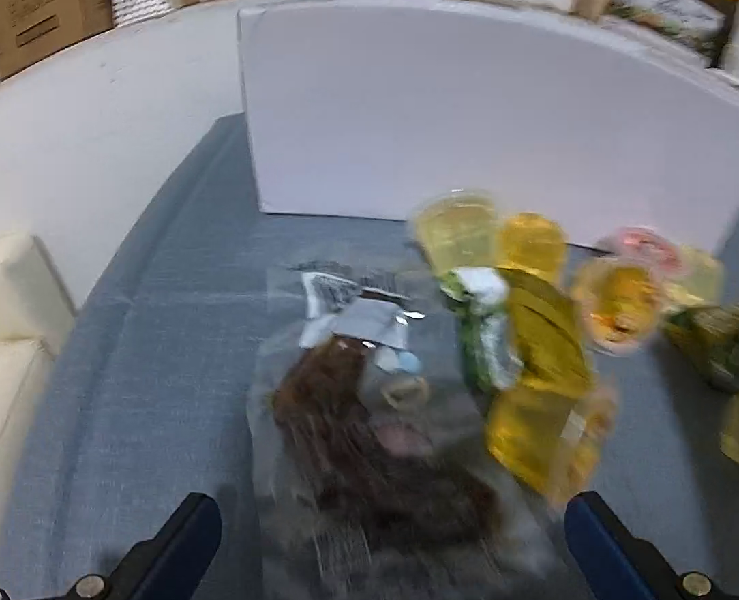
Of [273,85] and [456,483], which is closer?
[456,483]

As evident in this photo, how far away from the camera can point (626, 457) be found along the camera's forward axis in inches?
5.00

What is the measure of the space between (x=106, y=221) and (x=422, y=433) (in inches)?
23.43

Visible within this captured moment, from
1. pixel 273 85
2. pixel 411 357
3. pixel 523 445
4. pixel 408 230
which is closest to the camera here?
pixel 523 445

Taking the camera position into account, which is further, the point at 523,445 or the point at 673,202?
the point at 673,202

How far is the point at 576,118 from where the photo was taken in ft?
0.560

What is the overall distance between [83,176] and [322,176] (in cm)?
47.2

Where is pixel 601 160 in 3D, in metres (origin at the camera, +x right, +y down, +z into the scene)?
(0.115, -0.076, 0.182)

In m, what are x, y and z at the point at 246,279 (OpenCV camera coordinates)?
(-0.058, -0.011, 0.194)

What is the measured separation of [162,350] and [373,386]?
92 millimetres

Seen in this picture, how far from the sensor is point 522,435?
0.373 feet

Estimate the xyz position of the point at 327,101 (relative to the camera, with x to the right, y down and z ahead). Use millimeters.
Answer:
(-21, -97, 188)

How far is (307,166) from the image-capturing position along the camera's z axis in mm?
214

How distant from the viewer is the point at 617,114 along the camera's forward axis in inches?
6.43

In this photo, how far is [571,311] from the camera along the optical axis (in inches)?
6.04

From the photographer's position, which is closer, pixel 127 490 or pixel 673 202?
pixel 127 490

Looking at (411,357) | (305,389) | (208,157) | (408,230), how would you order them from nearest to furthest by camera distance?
(305,389) < (411,357) < (408,230) < (208,157)

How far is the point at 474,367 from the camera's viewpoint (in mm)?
143

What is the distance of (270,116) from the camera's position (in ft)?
0.643

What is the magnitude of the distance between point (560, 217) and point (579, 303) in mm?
73

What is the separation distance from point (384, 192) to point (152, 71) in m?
0.389

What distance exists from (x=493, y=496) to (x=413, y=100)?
0.170 meters

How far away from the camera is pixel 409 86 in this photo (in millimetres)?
178
